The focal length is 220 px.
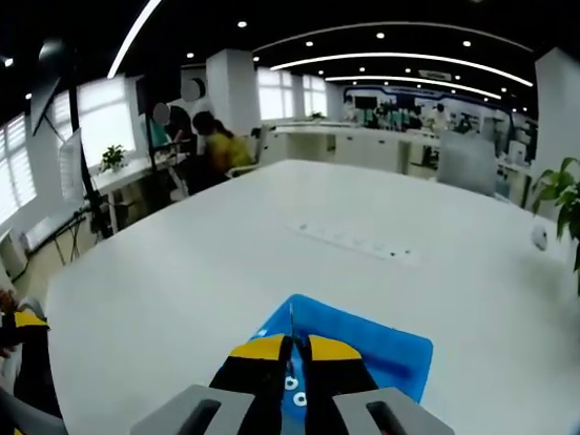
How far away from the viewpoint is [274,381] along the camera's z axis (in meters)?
0.06

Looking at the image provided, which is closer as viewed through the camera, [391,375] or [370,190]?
[391,375]

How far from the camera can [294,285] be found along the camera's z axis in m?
0.33

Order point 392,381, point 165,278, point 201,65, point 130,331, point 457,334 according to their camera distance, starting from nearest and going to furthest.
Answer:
point 392,381 < point 457,334 < point 130,331 < point 165,278 < point 201,65

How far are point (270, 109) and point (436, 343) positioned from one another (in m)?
5.73

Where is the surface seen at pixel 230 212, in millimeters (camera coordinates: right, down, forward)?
(-161, -13, 589)

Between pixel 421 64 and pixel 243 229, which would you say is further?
pixel 421 64

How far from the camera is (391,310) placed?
0.27m

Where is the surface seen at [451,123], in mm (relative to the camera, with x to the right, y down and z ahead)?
(3460, -2085, 3548)

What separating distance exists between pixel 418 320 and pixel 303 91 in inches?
252.06

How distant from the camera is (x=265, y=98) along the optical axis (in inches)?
192.37

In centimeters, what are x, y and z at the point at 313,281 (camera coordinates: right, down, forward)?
(3.7, 10.0, 33.7)

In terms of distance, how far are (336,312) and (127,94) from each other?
15.772 feet

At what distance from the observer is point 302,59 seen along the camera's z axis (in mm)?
4129

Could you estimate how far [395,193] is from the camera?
0.64 metres

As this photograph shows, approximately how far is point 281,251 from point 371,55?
15.907 feet

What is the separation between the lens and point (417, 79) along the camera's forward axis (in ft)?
12.90

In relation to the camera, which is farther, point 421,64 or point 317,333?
point 421,64

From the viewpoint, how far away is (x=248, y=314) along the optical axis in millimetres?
283

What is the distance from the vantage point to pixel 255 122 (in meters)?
4.03

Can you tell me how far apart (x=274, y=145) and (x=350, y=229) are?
2826mm

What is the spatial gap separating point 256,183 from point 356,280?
0.57m

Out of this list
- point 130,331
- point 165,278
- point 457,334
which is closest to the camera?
point 457,334
